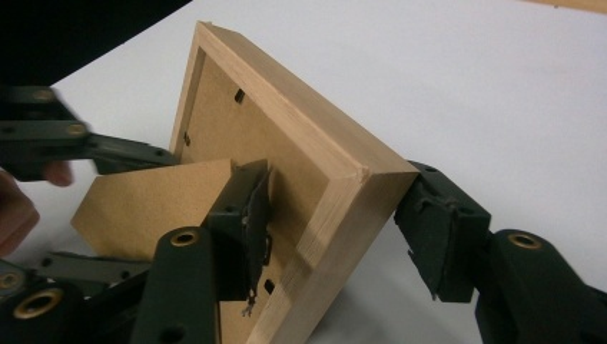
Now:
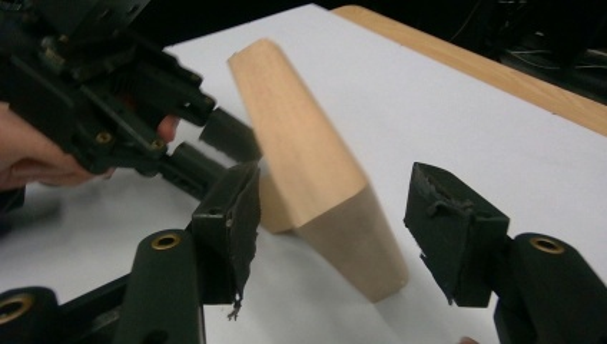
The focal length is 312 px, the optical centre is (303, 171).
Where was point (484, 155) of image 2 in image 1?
[460, 82]
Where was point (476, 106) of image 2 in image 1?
[451, 24]
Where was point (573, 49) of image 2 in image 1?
out of view
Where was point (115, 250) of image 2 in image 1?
hidden
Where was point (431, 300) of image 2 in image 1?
[386, 276]
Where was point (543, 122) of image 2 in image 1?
[540, 21]
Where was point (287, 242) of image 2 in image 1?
hidden
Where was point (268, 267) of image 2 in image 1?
hidden
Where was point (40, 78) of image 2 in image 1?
out of view
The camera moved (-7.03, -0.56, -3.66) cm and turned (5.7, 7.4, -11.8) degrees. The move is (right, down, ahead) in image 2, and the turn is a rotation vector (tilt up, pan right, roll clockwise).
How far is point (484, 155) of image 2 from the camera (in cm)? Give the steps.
In image 1: (460, 82)
Lens distortion: small
Corrected for the turn = (460, 82) rotated by (-5.7, -7.4, 11.8) degrees = (421, 146)
Parallax in x = 421 - 484 = -63 px
Pixels from centre = 421 - 303 = 118 px
Depth = (focal length × move right - pixels from centre × move ahead) / parallax = (312 × (-7.03) - 118 × (-3.66)) / (-63) = (-2193.36 - (-431.88)) / (-63) = -1761.48 / (-63) = 28.0 cm
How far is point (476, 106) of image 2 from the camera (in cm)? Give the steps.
In image 1: (451, 24)
Lens distortion: small
Corrected for the turn = (451, 24) rotated by (-5.7, -7.4, 11.8) degrees = (421, 93)
Parallax in x = 421 - 476 = -55 px
Pixels from centre = 421 - 303 = 118 px
Depth = (focal length × move right - pixels from centre × move ahead) / parallax = (312 × (-7.03) - 118 × (-3.66)) / (-55) = (-2193.36 - (-431.88)) / (-55) = -1761.48 / (-55) = 32.0 cm
